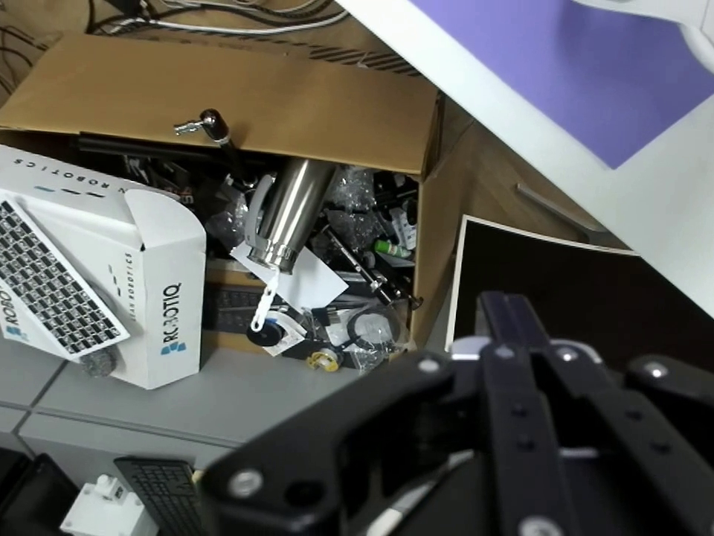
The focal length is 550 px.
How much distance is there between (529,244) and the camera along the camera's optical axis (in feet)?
4.270

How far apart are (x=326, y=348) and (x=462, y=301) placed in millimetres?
313

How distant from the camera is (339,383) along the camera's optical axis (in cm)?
121.1

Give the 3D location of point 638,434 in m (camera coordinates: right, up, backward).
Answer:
(0.048, -0.028, -0.088)

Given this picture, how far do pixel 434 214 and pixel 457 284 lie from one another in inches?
9.46

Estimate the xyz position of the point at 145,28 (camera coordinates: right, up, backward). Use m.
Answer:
(-0.486, 0.554, -1.317)

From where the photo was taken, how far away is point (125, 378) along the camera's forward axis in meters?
1.204

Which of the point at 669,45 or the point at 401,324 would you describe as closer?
the point at 669,45

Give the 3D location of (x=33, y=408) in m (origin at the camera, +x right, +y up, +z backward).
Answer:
(-0.677, -0.296, -1.214)

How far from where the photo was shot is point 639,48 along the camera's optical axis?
0.435 meters

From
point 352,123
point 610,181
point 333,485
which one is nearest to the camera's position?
point 333,485

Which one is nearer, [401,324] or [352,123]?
[352,123]

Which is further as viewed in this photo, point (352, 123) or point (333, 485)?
point (352, 123)

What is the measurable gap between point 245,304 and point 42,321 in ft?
1.188

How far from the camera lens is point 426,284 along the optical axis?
43.15 inches

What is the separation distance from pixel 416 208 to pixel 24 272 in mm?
700

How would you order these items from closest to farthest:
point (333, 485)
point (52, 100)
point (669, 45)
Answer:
1. point (333, 485)
2. point (669, 45)
3. point (52, 100)

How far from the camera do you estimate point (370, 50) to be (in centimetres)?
121.2

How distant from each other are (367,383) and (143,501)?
127.4cm

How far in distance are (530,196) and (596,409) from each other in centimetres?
136.9

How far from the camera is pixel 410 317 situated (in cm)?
108.4

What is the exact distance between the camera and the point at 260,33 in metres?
1.259

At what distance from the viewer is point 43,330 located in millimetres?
1078
